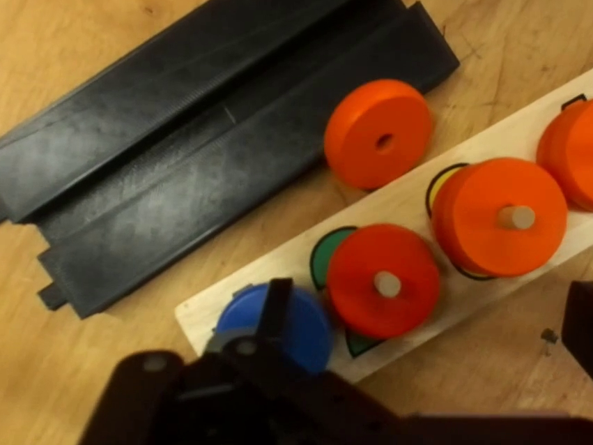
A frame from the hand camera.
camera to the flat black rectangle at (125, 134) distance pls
Depth: 16.9 cm.
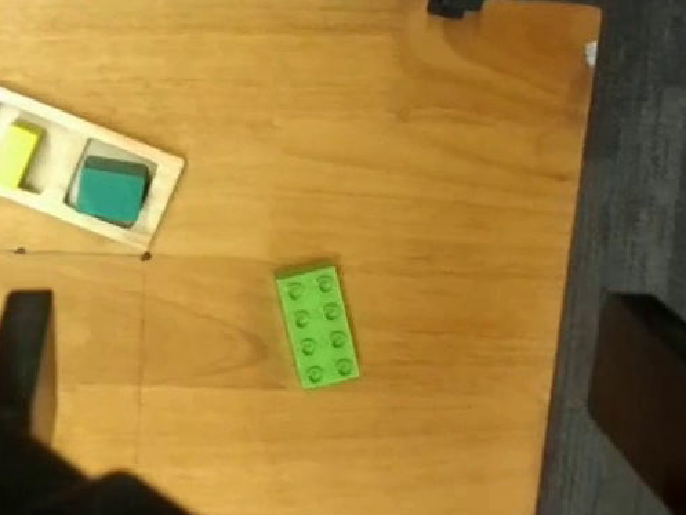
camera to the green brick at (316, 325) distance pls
Depth: 54.6 cm.
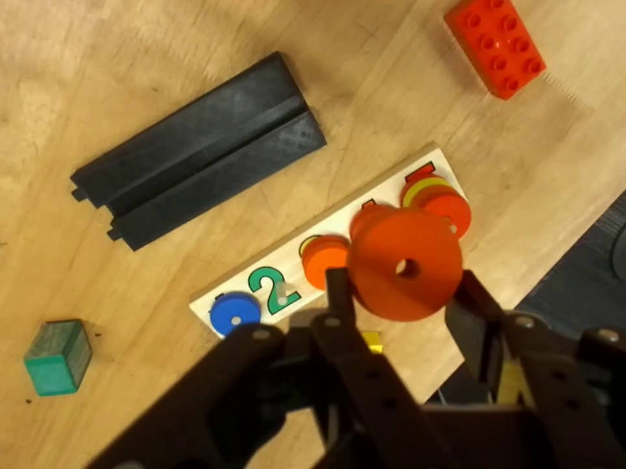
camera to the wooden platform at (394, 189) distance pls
Depth: 32.9 cm.
